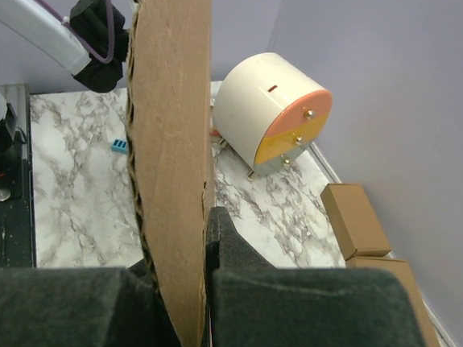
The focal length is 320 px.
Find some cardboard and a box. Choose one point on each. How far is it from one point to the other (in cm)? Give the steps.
Cardboard: pixel (355, 224), depth ~ 71.6 cm
Box: pixel (398, 266), depth ~ 68.3 cm
Difference in the image plane ~ 11.9 cm
Depth difference = 71.6 - 68.3 = 3.3 cm
Straight-line distance = sqrt(difference in the image plane**2 + depth difference**2) = sqrt(11.9**2 + 3.3**2) = 12.3 cm
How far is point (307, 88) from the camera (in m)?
0.66
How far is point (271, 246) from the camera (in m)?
0.70
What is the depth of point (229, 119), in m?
0.72
